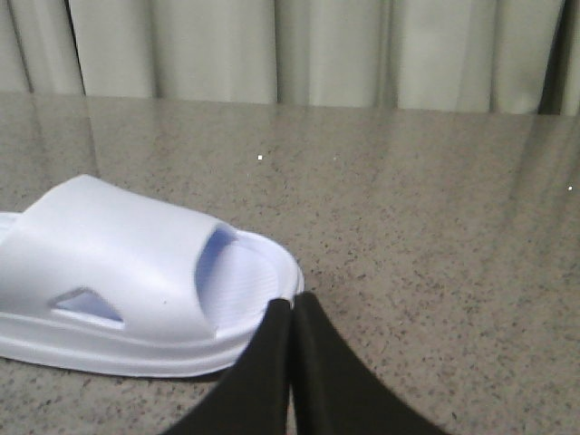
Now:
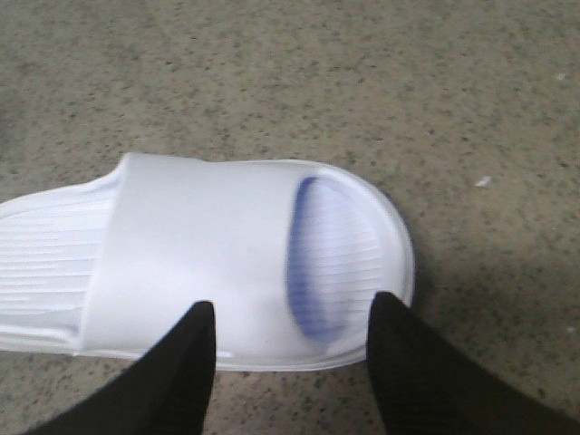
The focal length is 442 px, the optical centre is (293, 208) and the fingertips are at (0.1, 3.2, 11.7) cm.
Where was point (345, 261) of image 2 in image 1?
[246, 292]
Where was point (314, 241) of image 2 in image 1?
[224, 277]
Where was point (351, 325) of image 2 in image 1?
[241, 321]
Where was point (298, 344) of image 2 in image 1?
[194, 311]
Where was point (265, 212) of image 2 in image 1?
[184, 234]
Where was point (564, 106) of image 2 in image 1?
[419, 246]
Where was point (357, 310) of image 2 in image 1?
[248, 317]
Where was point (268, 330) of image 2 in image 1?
[169, 293]
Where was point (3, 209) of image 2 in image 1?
out of view
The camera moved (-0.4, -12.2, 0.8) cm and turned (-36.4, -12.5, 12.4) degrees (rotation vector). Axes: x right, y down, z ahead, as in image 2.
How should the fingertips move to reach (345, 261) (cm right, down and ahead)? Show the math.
Match in image 1: (246, 292)
Lens distortion: small
Without the rotation = (246, 292) rotated by (36.4, 12.5, -12.4) degrees = (333, -5)
Disparity in y = -5 - 261 = -266 px
Pixels from centre = -5 - 208 = -213 px
Depth = (focal length * move down - pixels from centre * move ahead) / disparity = (442 * (-12.2) - (-213) * 0.8) / (-266) = (-5392.4 - (-170.4)) / (-266) = -5222 / (-266) = 19.6 cm
Right of the camera = (x - centre x) * depth / focal length = (345 - 293) * 19.6 / 442 = 2.3 cm
Down from the camera = (y - centre y) * depth / focal length = (261 - 208) * 19.6 / 442 = 2.4 cm
From the fingertips = (right, down, depth) - fingertips = (2.3, 2.4, 19.6) - (0.1, 3.2, 11.7) = (2.2, -0.8, 7.9) cm
Between the fingers? no
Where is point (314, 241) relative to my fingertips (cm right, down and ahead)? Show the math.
Match in image 1: (224, 277)
Lens distortion: small
Without the rotation = (224, 277) rotated by (36.4, 12.5, -12.4) degrees = (306, -16)
Disparity in y = -16 - 241 = -257 px
Pixels from centre = -16 - 208 = -224 px
Depth = (focal length * move down - pixels from centre * move ahead) / disparity = (442 * (-12.2) - (-224) * 0.8) / (-257) = (-5392.4 - (-179.2)) / (-257) = -5213.2 / (-257) = 20.3 cm
Right of the camera = (x - centre x) * depth / focal length = (314 - 293) * 20.3 / 442 = 1.0 cm
Down from the camera = (y - centre y) * depth / focal length = (241 - 208) * 20.3 / 442 = 1.5 cm
From the fingertips = (right, down, depth) - fingertips = (1.0, 1.5, 20.3) - (0.1, 3.2, 11.7) = (0.9, -1.7, 8.6) cm
Between the fingers? no
